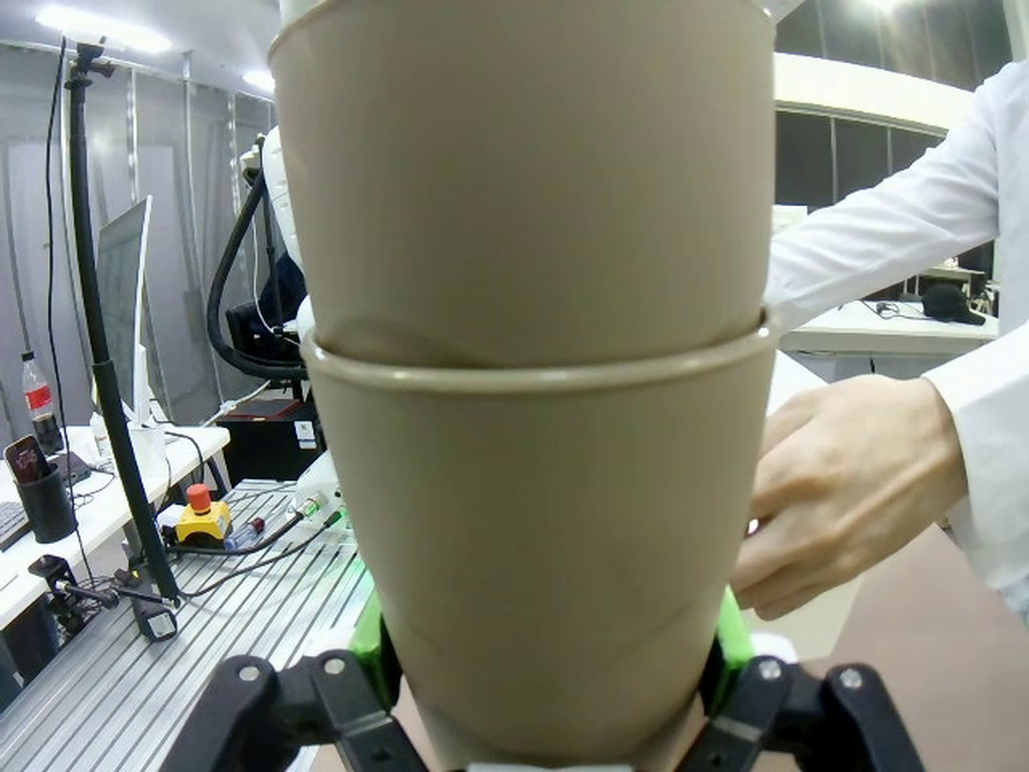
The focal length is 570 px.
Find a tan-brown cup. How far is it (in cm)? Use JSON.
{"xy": [549, 515], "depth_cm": 6.8}
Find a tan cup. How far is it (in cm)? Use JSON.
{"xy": [531, 180], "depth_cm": 5.5}
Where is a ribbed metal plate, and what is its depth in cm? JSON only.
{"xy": [108, 706], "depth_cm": 49.7}
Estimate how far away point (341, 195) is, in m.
0.061
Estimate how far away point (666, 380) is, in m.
0.063
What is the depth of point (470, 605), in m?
0.077
